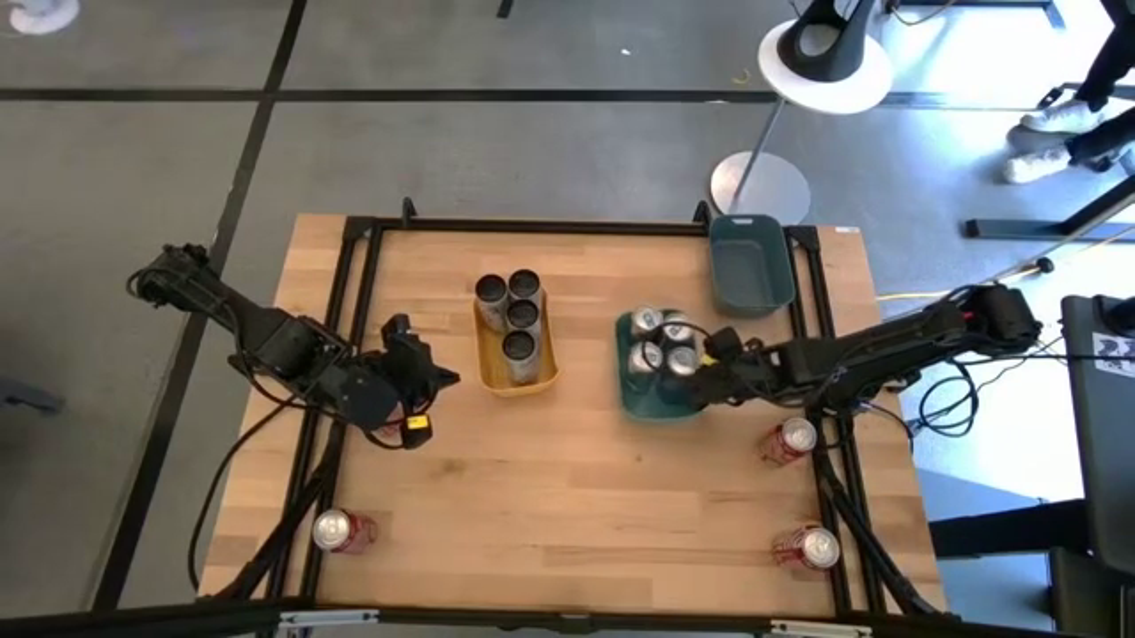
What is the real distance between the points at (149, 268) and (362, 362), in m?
0.314
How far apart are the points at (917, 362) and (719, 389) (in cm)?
28.5
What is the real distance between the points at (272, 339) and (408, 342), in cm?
15.2
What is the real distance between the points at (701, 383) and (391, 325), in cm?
49.3
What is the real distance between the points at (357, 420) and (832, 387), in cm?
72.8
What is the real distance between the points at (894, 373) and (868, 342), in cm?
13.6
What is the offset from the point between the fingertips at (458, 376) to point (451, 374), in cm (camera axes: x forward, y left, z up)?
-1.6, 0.7, 0.4
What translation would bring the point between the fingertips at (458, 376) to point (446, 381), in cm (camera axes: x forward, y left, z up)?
-3.1, 1.2, -0.4
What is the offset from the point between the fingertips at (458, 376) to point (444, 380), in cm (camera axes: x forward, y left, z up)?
-3.2, 1.4, -0.2
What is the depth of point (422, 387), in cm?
75.6
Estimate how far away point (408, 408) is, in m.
0.746
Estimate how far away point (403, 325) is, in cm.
76.8
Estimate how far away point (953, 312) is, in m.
0.699
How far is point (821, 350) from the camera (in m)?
0.782
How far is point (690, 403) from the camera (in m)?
0.919
